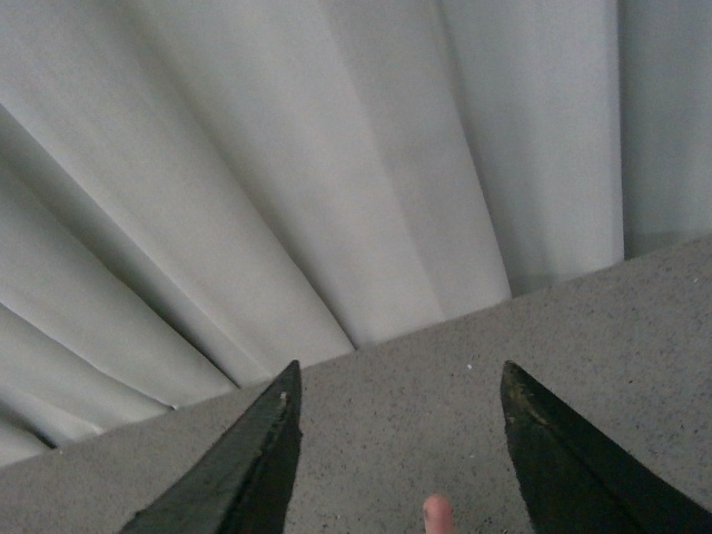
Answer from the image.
From the camera's point of view, is point (346, 373) more than 30 inches away? Return JSON.
Answer:
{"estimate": false}
From the camera's point of view, is point (147, 296) more than 30 inches away? Return JSON.
Answer:
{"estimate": false}
From the camera's point of view, is point (224, 480) more than 1.4 inches away? Return JSON.
Answer:
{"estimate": true}
From the camera's point of view, is point (415, 335) more than 30 inches away? Return JSON.
Answer:
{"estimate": false}
From the camera's point of view, is point (121, 511) more than 7.2 inches away? Return JSON.
Answer:
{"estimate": true}
From the camera's point of view, is point (178, 68) more than 20 inches away? Return JSON.
Answer:
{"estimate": false}
For the log: distance between point (178, 68) and point (642, 140)? Report lengths in inches. Return JSON.
Answer:
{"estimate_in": 14.7}
Along the viewing direction, how far away is point (642, 140)? Report lengths in inches. Return JSON.
Answer:
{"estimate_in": 14.9}
